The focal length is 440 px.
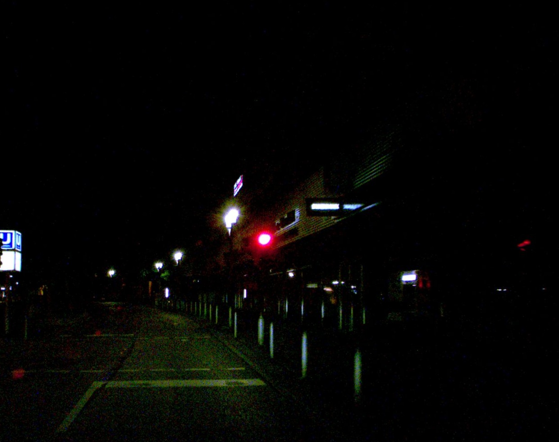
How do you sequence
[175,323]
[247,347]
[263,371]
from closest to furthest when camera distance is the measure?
[263,371] → [247,347] → [175,323]

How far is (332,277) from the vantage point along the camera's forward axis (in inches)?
681

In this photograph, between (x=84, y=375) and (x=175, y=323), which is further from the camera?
(x=175, y=323)

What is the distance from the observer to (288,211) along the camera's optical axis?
17261 millimetres

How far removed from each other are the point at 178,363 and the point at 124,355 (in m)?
1.96

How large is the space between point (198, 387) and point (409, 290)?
265 inches

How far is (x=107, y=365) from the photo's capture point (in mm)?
8342

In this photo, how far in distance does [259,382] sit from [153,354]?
159 inches

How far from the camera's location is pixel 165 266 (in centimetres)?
5682

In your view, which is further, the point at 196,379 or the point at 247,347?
the point at 247,347

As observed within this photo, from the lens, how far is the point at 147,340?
1299cm

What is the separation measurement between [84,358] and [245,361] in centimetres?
369

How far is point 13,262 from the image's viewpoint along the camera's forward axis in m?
14.0

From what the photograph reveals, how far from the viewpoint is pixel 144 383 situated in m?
6.74

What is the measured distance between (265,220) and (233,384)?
46.1 ft

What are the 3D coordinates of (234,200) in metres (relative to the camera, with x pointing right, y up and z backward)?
(-3.02, 1.37, -29.58)

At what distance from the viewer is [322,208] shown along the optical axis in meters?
11.8

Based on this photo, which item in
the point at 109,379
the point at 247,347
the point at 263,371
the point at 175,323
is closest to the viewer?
the point at 109,379

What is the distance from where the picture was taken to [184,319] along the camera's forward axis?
23444 mm

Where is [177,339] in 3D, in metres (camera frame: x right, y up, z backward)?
(-3.20, -3.70, -13.49)

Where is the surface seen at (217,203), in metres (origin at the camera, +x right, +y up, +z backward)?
(-5.57, 1.70, -40.29)

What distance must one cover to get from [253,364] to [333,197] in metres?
5.17
